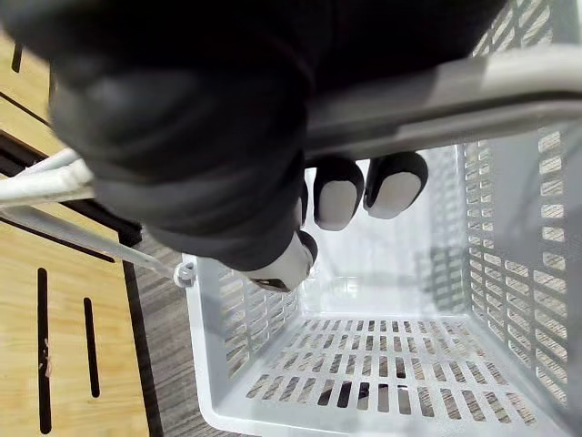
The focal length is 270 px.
point (397, 347) distance from lens (inches) = 11
point (97, 382) to the pale slotted basket at (509, 301) dist (inches) = 32
viewer distance to point (476, 200) (inches) = 12
the pale slotted basket at (509, 301) camera distance (inches) = 9
point (402, 403) distance from viewpoint (inches) = 9
